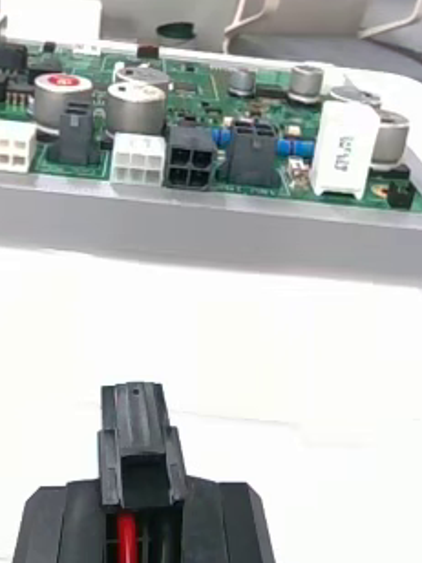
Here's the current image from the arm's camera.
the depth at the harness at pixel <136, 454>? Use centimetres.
10.8 cm
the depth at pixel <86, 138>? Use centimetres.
19.7 cm
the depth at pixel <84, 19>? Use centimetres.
238.9 cm
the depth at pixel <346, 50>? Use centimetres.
208.3 cm
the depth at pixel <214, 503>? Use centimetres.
10.4 cm
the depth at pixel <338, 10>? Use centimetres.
216.7 cm
